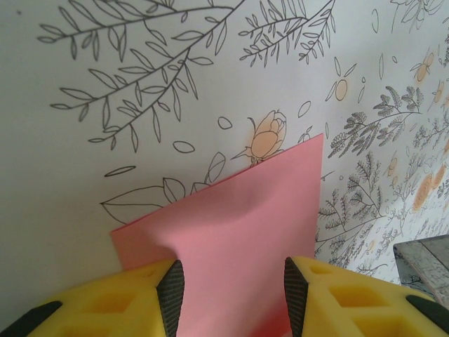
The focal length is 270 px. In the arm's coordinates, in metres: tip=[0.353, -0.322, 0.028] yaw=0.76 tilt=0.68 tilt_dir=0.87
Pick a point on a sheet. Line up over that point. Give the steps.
Sheet: pixel (238, 225)
Where the gripper would land: (213, 252)
Gap right in the picture ≈ 0.013 m
Gap up in the picture ≈ 0.007 m
Picture right, in the arm's axes = (cos(yaw), sin(yaw)) = (cos(0.76), sin(0.76)) = (0.725, 0.689)
Picture up, in the arm's axes = (-sin(yaw), cos(yaw)) = (-0.689, 0.725)
Move = gap right × picture right + gap up × picture up = 0.013 × (0.725, 0.689) + 0.007 × (-0.689, 0.725) = (0.005, 0.014) m
New position = tip + move = (0.353, -0.322) + (0.005, 0.014) = (0.358, -0.308) m
Length of the move = √(0.005² + 0.014²) = 0.015 m
Lined up to begin with (within 0.02 m)? 0.015 < 0.02, so yes
